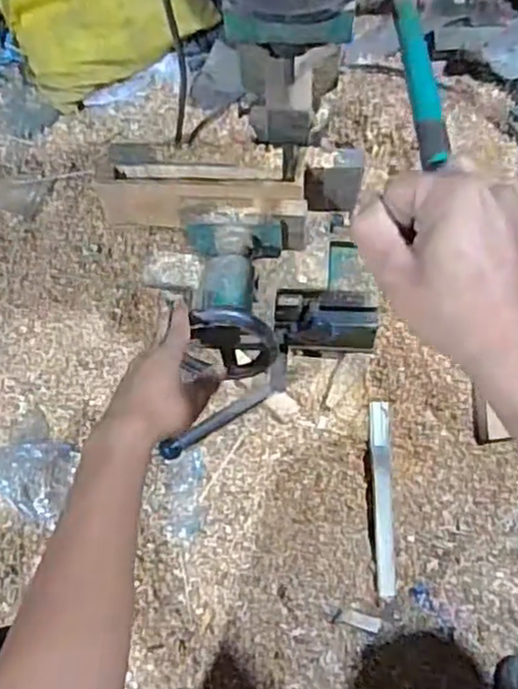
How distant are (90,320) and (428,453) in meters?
0.502

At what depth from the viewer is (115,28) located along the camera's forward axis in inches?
42.50

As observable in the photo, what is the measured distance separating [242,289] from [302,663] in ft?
1.546

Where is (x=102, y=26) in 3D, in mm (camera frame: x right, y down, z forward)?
(-238, -481, 1070)

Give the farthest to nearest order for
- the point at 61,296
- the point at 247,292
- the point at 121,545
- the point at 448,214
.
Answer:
the point at 61,296, the point at 247,292, the point at 121,545, the point at 448,214

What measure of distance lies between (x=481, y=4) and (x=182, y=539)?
107.1cm

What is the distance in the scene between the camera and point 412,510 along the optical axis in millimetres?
871

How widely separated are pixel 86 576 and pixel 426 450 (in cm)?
58.4

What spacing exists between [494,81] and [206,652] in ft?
2.986

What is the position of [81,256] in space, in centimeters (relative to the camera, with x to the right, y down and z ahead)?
(-25.8, -12.4, 99.8)

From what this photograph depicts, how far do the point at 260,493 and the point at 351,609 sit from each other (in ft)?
0.624

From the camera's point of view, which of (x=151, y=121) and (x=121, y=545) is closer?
(x=121, y=545)

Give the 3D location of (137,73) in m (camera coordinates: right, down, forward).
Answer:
(-0.203, -0.450, 1.168)

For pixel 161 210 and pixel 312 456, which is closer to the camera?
pixel 161 210

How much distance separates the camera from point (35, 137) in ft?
3.731

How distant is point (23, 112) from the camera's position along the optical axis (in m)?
1.158

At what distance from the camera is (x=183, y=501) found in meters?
0.896

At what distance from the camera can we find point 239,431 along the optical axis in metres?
0.908

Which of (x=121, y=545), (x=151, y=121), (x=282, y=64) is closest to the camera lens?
(x=121, y=545)

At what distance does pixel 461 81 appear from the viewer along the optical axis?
3.416 ft

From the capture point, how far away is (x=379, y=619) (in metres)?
0.819

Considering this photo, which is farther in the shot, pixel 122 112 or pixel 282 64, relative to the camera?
pixel 122 112

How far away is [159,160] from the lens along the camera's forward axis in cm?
76.7
